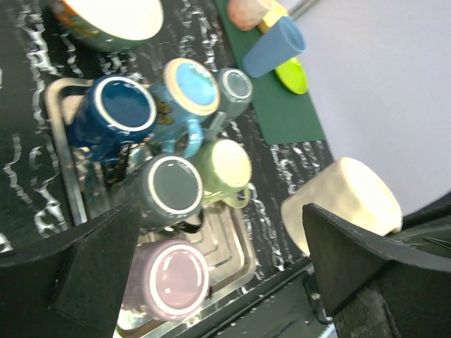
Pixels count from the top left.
My fingers vs the dark grey mug at (165, 186): how far apart, left to right?
Answer: Left by 68 mm
The metal tray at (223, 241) closer than 200 mm to the fingertips? (yes/no)
Answer: No
How far back from the lens is the dark grey mug at (165, 186)?
Answer: 312 mm
